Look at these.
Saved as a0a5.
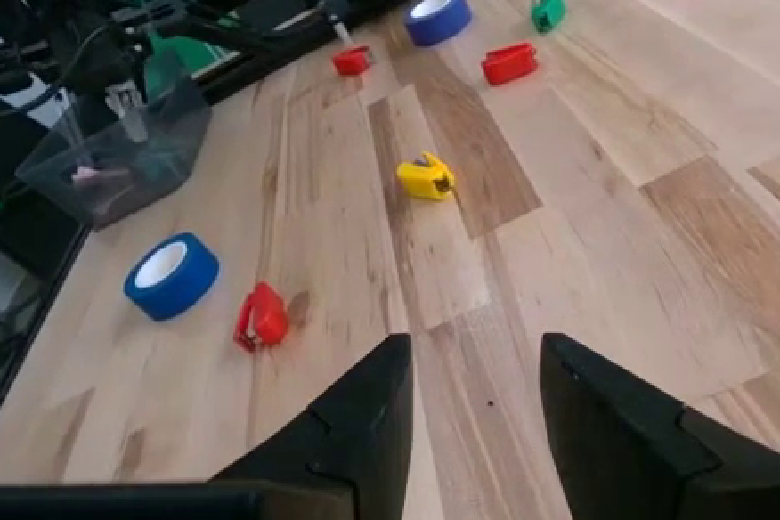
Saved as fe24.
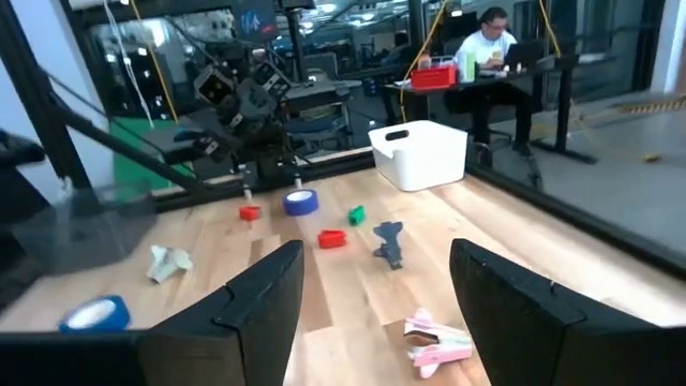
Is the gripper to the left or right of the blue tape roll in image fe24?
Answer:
right
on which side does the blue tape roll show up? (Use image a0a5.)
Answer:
left
